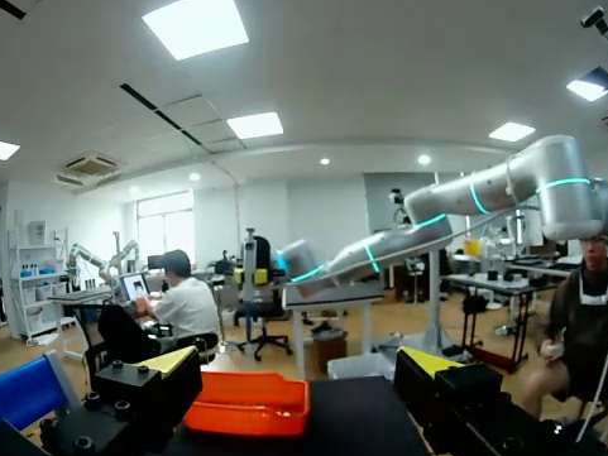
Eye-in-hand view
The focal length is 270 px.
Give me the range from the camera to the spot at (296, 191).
Approx. 5.39 meters
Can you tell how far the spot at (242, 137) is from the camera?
Approx. 3.32 meters
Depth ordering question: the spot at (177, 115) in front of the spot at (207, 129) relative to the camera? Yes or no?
Yes
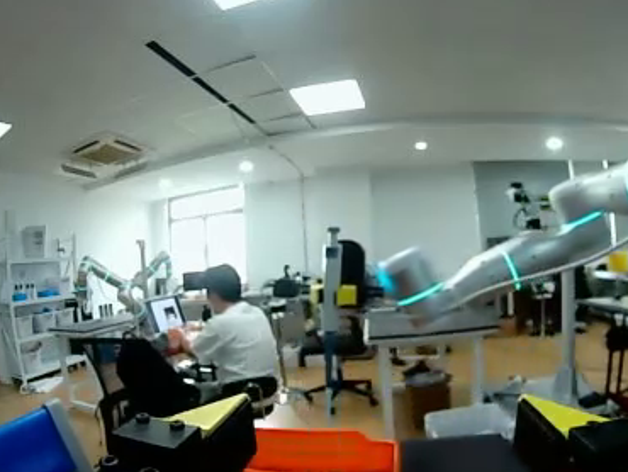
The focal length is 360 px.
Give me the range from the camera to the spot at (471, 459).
Approx. 0.53 meters
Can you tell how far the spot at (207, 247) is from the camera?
Approx. 5.80 meters
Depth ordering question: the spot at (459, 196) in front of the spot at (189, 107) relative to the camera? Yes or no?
No
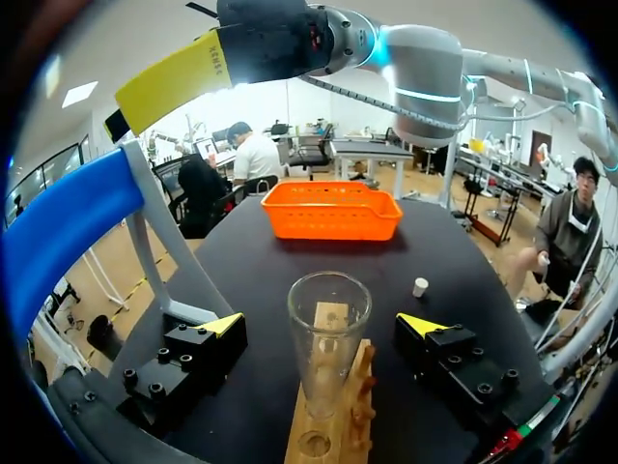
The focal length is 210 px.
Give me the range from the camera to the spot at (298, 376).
Approx. 0.21 meters
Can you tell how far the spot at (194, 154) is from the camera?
Approx. 0.86 meters
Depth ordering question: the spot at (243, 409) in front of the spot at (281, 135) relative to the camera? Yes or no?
Yes
